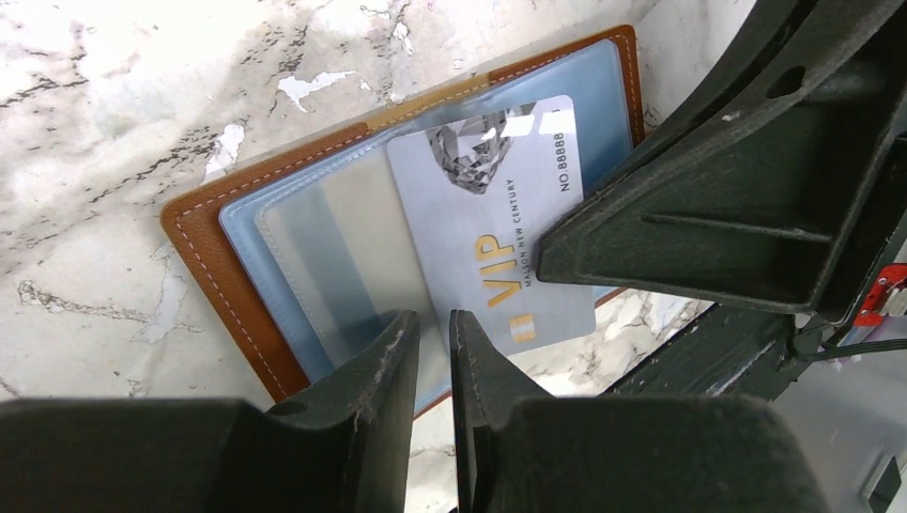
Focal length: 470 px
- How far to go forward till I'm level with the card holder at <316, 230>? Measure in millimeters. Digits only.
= 6
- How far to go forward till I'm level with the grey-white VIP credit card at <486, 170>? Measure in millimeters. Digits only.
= 30
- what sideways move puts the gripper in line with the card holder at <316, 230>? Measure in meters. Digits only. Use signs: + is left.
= 0.031
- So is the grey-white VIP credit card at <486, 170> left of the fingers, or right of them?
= right
